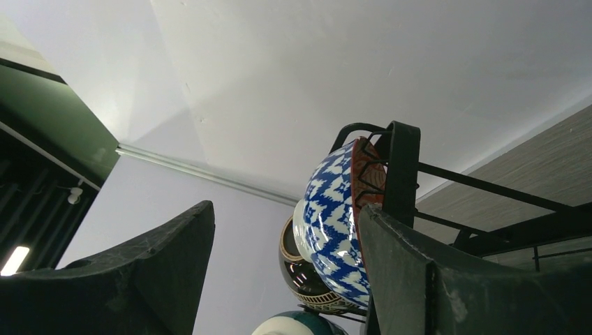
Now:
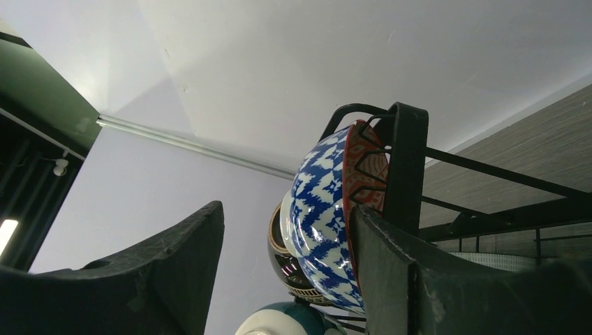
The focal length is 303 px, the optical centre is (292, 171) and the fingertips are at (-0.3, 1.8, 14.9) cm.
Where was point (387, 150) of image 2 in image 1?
[386, 163]
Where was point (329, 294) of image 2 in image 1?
[339, 285]
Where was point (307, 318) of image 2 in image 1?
[316, 324]
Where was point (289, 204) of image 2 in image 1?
[303, 208]
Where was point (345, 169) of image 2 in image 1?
[352, 173]
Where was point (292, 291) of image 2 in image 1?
[302, 301]
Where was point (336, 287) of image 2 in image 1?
[347, 277]
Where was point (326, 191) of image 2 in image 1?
[336, 192]
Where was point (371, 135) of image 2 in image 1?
[372, 151]
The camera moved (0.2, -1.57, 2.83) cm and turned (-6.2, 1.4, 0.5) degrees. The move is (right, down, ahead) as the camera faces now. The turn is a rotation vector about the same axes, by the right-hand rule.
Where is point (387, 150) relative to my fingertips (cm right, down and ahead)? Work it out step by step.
Match in image 1: (386, 163)
Lens distortion: small
With the camera's turn undone = (386, 163) rotated by (6.2, -1.4, -0.5) degrees = (379, 129)
Parallax in y = 129 - 150 = -21 px
Pixels from centre = 129 - 171 = -42 px
Depth = (focal length * move down - pixels from centre * move ahead) / parallax = (303 * (-1.57) - (-42) * 2.83) / (-21) = (-475.71 - (-118.86)) / (-21) = -356.85 / (-21) = 17.0 cm
Right of the camera = (x - centre x) * depth / focal length = (387 - 292) * 17.0 / 303 = 5.3 cm
Down from the camera = (y - centre y) * depth / focal length = (150 - 171) * 17.0 / 303 = -1.2 cm
From the fingertips = (right, down, depth) - fingertips = (5.3, -1.2, 17.0) - (-0.3, 1.8, 14.9) = (5.6, -3.0, 2.1) cm
Is that point where the fingertips would close? no
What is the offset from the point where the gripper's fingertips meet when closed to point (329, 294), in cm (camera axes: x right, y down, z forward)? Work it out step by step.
Match in image 1: (339, 285)
Lens distortion: small
With the camera's turn undone = (339, 285) rotated by (6.2, -1.4, -0.5) degrees = (331, 248)
Parallax in y = 248 - 294 = -46 px
Pixels from centre = 248 - 171 = 77 px
Depth = (focal length * move down - pixels from centre * move ahead) / parallax = (303 * (-1.57) - 77 * 2.83) / (-46) = (-475.71 - 217.91) / (-46) = -693.62 / (-46) = 15.1 cm
Right of the camera = (x - centre x) * depth / focal length = (329 - 292) * 15.1 / 303 = 1.8 cm
Down from the camera = (y - centre y) * depth / focal length = (294 - 171) * 15.1 / 303 = 6.1 cm
From the fingertips = (right, down, depth) - fingertips = (1.8, 6.1, 15.1) - (-0.3, 1.8, 14.9) = (2.1, 4.3, 0.2) cm
Is that point where the fingertips would close? no
